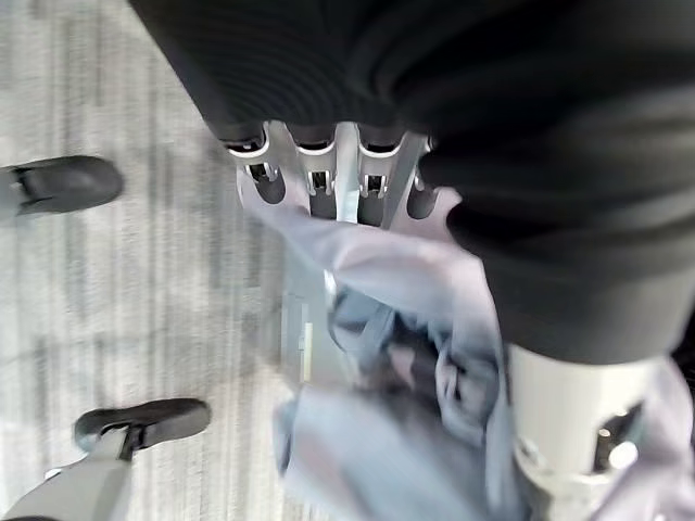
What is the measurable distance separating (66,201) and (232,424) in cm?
42.6

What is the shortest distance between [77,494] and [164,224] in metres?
0.341

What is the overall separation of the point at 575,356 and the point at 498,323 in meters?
0.015

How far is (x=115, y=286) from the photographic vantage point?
0.487m

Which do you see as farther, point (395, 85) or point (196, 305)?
point (196, 305)

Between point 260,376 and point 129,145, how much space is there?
413 mm

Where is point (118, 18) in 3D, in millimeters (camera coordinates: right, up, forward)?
(-312, 344, 436)

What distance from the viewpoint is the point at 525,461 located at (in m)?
0.084

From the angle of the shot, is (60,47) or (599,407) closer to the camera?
(599,407)

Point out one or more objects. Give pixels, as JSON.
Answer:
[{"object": "cloth", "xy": [380, 433]}]

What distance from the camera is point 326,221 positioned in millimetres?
165

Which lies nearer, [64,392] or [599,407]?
[599,407]

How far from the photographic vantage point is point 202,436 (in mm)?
583

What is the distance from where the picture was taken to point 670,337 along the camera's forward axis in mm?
61

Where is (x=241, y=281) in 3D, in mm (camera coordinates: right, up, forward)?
(-194, -1, 567)

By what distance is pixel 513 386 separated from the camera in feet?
0.268

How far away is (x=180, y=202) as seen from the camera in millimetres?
505

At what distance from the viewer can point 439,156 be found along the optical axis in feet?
0.208
